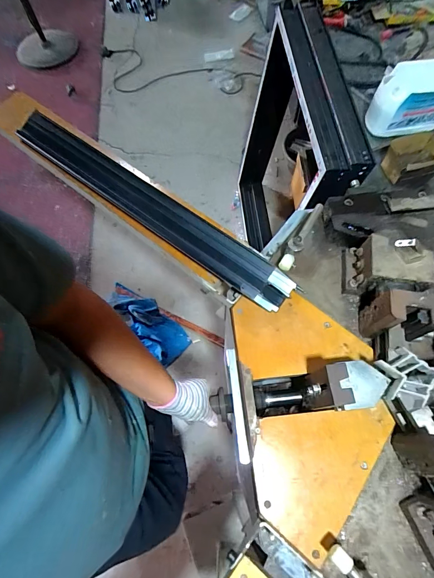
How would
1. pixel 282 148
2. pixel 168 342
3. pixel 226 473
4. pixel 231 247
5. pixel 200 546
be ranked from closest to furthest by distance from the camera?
pixel 231 247, pixel 200 546, pixel 226 473, pixel 168 342, pixel 282 148

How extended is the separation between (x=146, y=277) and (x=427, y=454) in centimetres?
149.7

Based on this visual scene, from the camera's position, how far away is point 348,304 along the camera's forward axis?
635 mm

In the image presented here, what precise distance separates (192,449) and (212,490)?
0.580ft

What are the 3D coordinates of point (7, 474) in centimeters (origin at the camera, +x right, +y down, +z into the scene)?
(-15.1, 13.4, 23.5)

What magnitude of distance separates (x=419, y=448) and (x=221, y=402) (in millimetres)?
327

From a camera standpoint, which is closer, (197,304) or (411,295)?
(411,295)

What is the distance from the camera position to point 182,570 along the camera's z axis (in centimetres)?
122.6

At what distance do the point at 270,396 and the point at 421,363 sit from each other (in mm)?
265

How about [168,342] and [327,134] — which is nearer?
[327,134]

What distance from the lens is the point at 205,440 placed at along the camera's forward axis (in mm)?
1413

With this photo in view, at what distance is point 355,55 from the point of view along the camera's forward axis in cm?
117.9

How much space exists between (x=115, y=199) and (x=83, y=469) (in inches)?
21.05

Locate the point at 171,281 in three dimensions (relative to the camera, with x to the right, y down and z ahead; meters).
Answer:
(-0.242, -0.040, 1.715)

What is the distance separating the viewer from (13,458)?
23.9 centimetres

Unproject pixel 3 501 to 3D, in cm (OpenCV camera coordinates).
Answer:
(-15.2, 15.1, 23.1)

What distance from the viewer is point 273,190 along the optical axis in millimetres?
1986

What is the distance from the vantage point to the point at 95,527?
1.114ft

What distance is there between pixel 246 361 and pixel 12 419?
1.329 ft

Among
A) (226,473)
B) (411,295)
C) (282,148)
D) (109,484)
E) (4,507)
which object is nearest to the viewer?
(4,507)

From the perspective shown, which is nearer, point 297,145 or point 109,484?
point 109,484

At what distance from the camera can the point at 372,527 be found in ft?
1.61

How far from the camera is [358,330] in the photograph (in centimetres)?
60.6
